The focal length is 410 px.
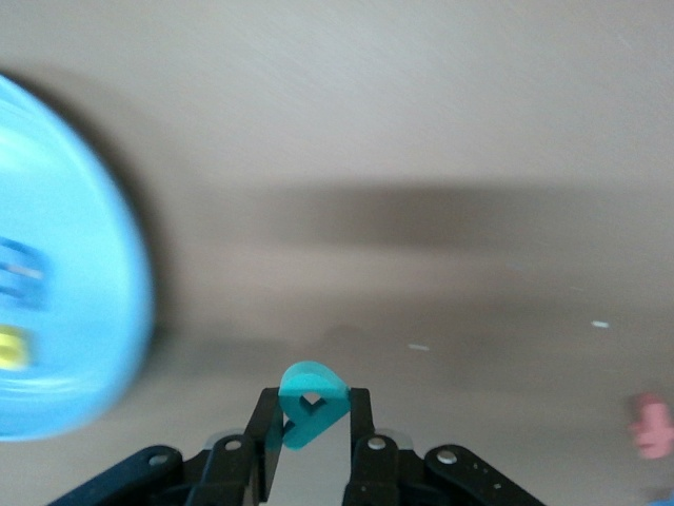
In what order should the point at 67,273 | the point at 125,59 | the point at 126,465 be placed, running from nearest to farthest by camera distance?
the point at 126,465, the point at 125,59, the point at 67,273

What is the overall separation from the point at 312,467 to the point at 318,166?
174mm

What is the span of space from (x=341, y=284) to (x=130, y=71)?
0.455 feet

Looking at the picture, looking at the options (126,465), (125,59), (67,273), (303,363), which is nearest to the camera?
(126,465)

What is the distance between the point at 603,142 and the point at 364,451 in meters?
0.161

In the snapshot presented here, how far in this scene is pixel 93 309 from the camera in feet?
0.691

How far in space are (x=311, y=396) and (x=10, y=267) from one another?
17.4cm

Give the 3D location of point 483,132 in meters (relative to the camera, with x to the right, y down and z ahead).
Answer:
(0.063, -0.055, 0.178)

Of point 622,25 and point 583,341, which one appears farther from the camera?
point 583,341

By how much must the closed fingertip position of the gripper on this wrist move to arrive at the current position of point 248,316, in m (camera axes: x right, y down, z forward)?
(-0.038, -0.031, 0.050)

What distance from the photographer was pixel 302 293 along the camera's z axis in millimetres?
208

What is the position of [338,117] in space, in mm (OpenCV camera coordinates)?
(-1, -62, 182)

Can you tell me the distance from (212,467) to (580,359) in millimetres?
185

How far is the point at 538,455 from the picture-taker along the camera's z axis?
0.734ft

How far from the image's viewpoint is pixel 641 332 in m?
0.198

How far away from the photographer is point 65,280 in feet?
0.685

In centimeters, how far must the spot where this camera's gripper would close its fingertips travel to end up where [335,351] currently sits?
5.4

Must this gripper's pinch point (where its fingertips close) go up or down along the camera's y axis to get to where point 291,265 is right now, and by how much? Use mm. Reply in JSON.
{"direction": "up", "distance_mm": 59}

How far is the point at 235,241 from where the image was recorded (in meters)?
0.203

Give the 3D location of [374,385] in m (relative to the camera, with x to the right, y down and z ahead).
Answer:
(0.018, 0.069, 0.221)

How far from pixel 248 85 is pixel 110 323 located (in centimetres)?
13.8

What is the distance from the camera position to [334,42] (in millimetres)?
173

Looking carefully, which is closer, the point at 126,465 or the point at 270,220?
the point at 126,465

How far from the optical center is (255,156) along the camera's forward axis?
190 millimetres

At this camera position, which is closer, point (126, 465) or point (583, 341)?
point (126, 465)

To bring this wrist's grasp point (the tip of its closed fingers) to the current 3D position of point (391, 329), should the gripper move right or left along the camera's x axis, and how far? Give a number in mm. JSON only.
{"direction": "right", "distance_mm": 37}

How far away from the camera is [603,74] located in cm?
16.7
